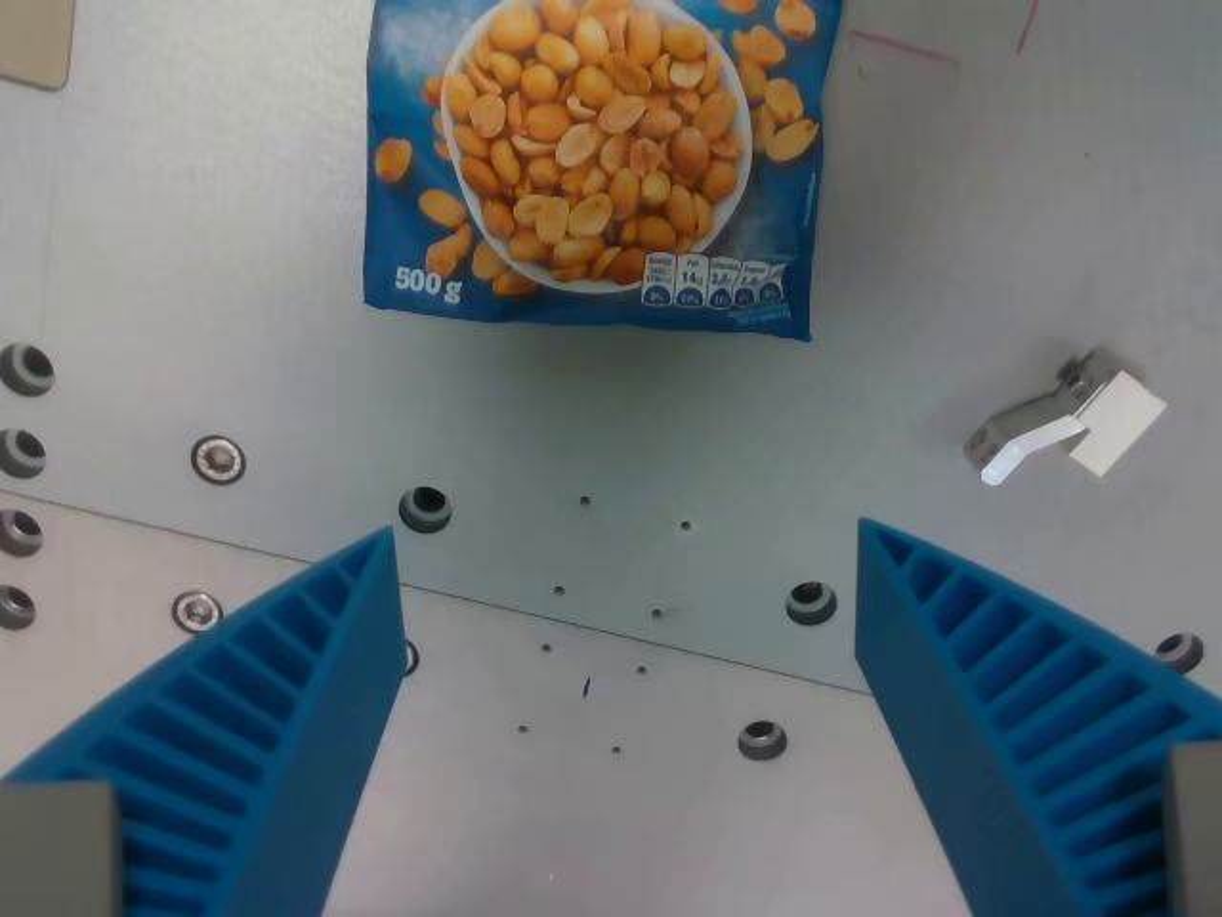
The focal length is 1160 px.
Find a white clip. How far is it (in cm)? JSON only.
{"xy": [1062, 425], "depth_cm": 37.7}
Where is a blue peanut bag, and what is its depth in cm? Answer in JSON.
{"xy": [596, 153], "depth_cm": 32.9}
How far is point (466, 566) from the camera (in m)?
0.42
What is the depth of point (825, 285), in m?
0.38
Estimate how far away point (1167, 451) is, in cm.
40.2
